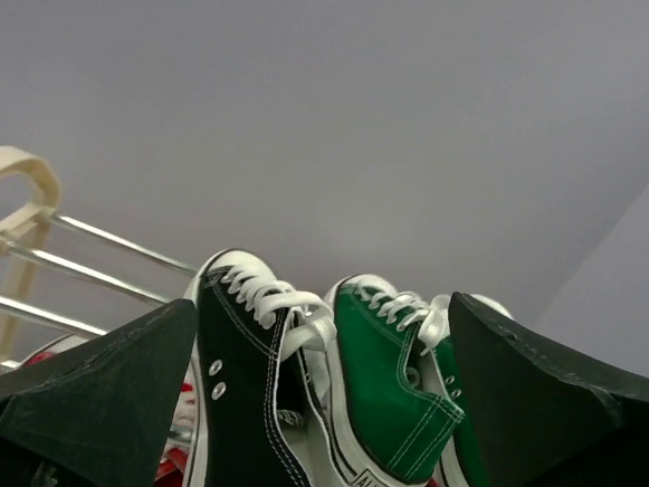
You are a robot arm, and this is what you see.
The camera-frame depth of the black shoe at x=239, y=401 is 20.7 centimetres.
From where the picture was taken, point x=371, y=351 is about 32.3 centimetres away.
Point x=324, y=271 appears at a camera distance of 47.1 centimetres.
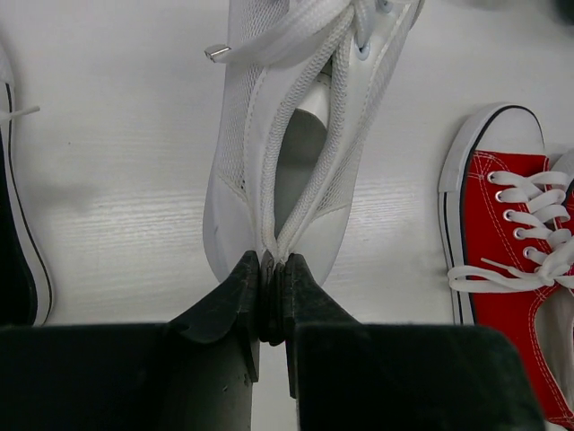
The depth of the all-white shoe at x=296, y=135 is 14.0 centimetres.
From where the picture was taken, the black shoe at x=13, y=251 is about 21.1 centimetres away.
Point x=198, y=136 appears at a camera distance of 27.2 centimetres.
